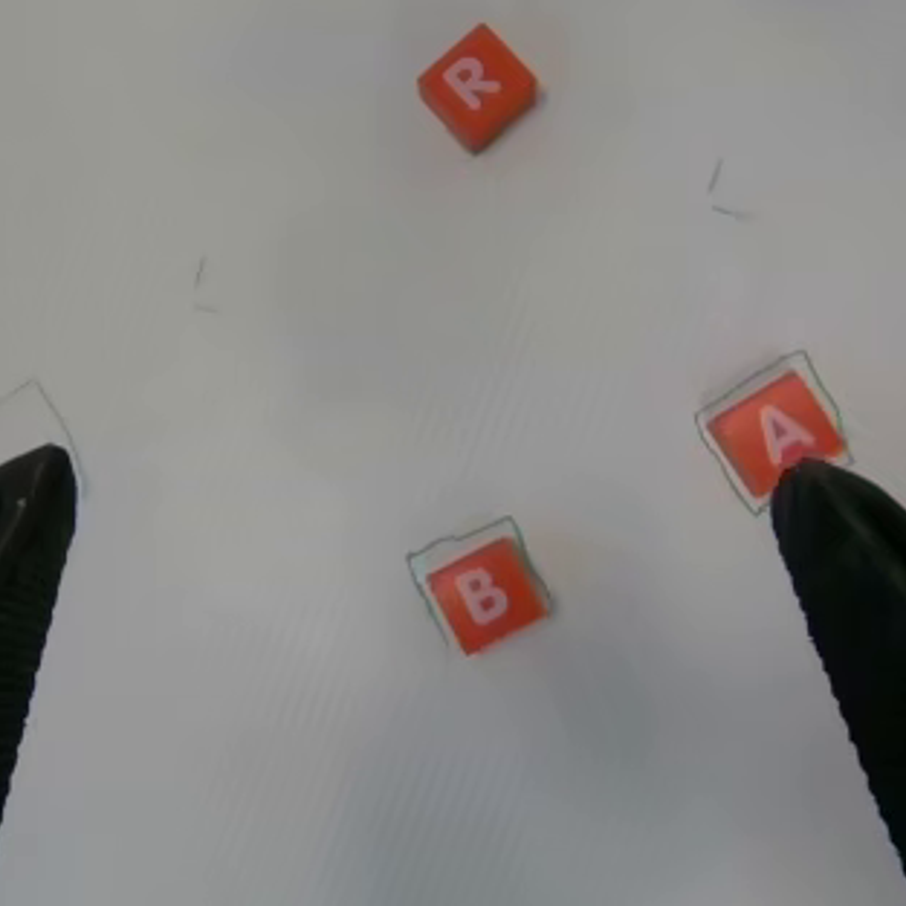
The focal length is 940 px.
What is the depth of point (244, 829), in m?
0.333
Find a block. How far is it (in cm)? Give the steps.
Position in the image: (481, 82)
Endpoints: (446, 52), (510, 124)
Apparent size = √((510 − 446)² + (124 − 52)²) = 96 px
Physical size ≈ 3.3 cm
Depth = focal length × physical size / apparent size = 940 × 3.3 / 96 = 32.3 cm
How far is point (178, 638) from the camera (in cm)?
34.2
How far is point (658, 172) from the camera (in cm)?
32.2
